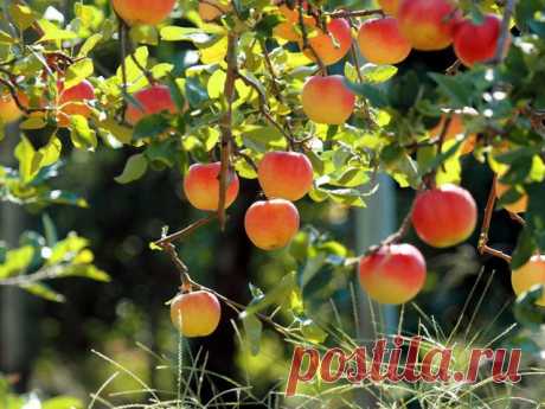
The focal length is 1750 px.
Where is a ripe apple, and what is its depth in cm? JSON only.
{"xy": [392, 273], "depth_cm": 193.2}
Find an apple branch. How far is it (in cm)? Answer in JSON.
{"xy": [228, 125], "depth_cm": 210.6}
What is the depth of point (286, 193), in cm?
225.9
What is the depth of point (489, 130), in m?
1.874
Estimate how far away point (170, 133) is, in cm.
207.6
